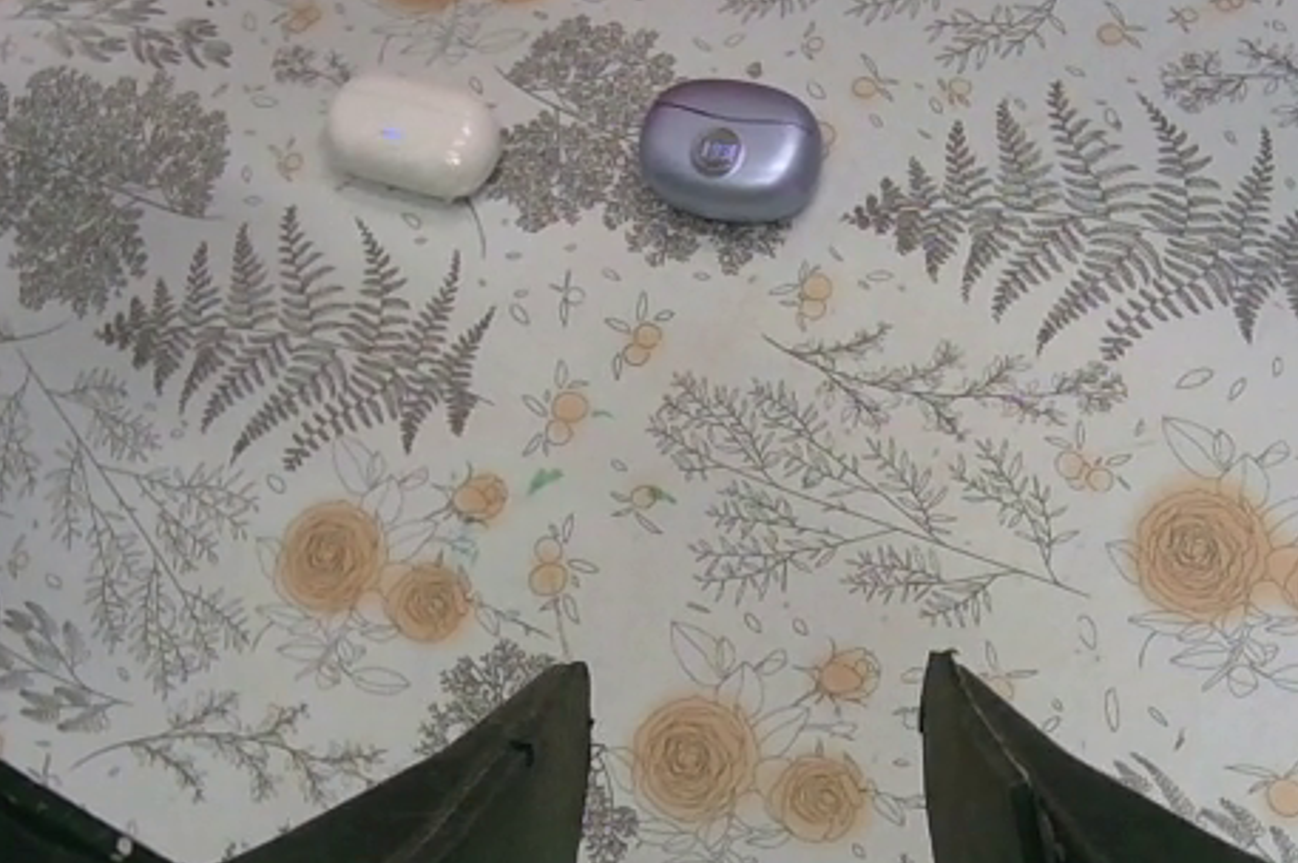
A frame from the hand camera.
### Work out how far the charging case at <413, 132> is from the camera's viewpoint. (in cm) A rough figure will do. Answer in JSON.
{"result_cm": 39}

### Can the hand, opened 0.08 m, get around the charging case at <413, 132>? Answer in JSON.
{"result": true}

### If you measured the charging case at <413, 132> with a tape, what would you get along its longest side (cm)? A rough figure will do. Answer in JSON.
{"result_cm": 6}

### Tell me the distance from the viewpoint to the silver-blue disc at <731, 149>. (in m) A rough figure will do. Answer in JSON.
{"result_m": 0.37}

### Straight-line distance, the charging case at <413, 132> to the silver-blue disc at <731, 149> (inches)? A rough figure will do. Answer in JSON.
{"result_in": 5}

